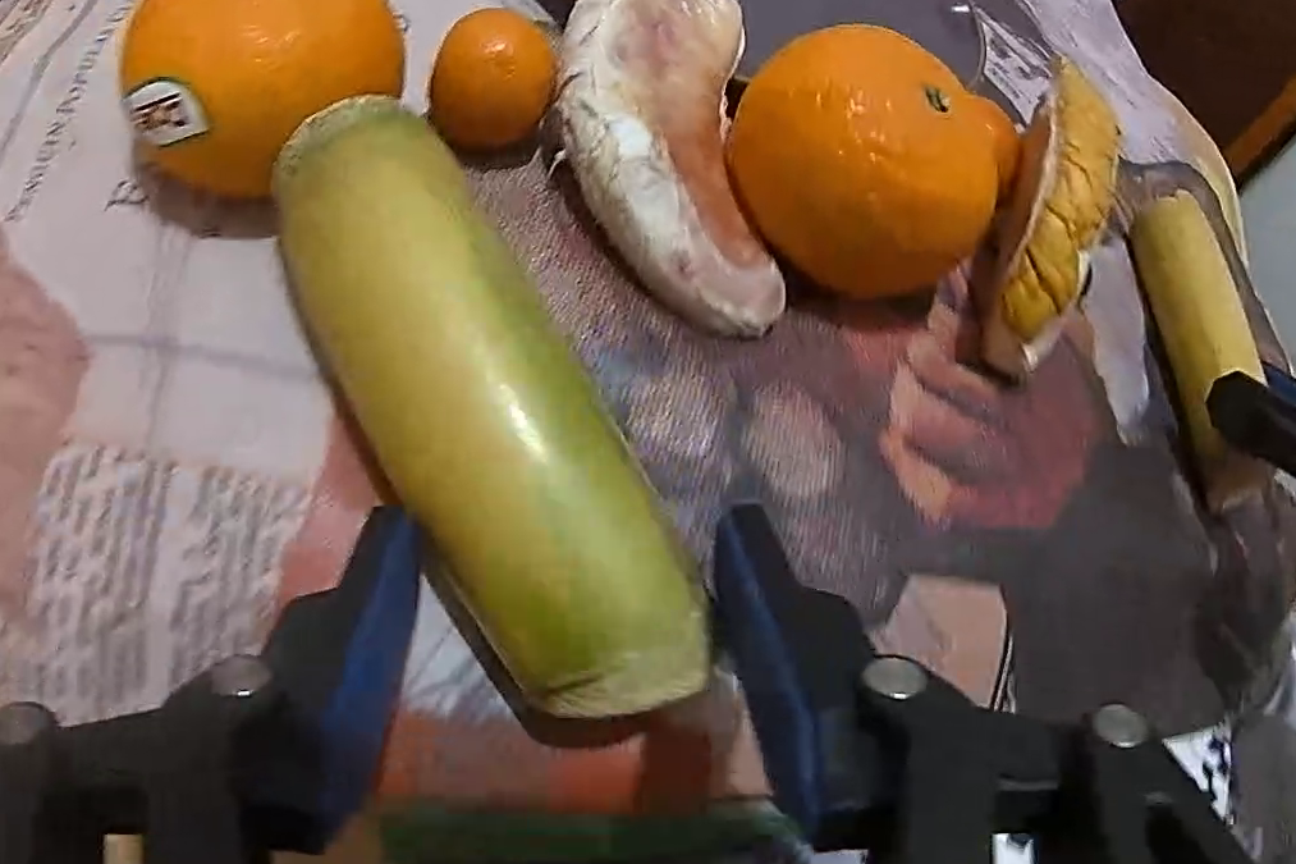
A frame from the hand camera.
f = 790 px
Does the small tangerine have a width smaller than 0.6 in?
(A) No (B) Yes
(A)
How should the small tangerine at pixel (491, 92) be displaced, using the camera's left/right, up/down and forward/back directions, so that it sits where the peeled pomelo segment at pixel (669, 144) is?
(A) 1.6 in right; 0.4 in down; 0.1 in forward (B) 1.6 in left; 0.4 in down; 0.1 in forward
(A)
